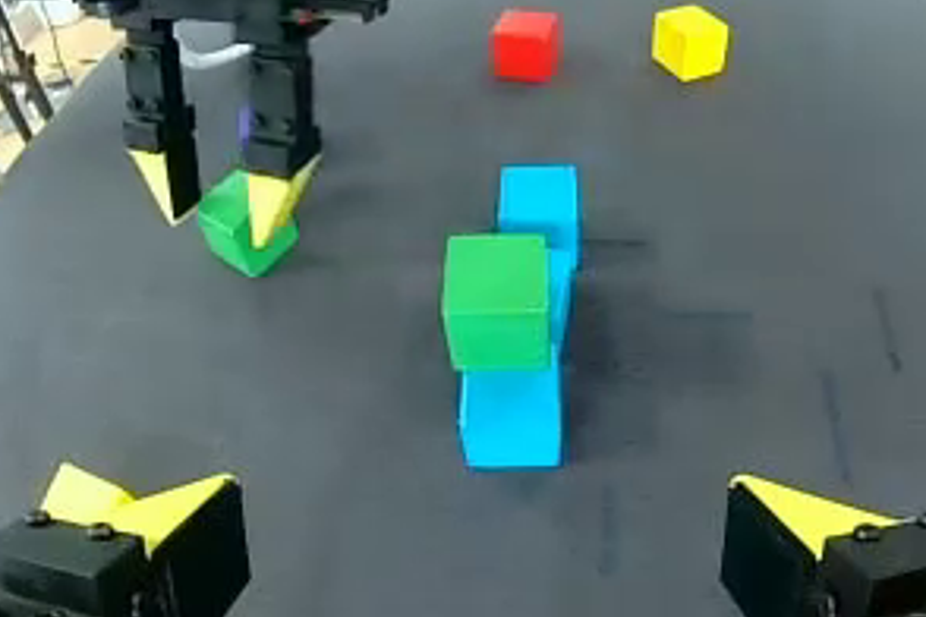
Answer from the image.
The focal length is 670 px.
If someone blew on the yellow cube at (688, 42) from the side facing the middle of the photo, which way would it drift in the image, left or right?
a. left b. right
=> b. right
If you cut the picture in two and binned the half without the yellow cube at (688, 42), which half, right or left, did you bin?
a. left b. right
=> a. left
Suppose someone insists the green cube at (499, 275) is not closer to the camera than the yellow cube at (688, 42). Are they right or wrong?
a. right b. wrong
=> b. wrong
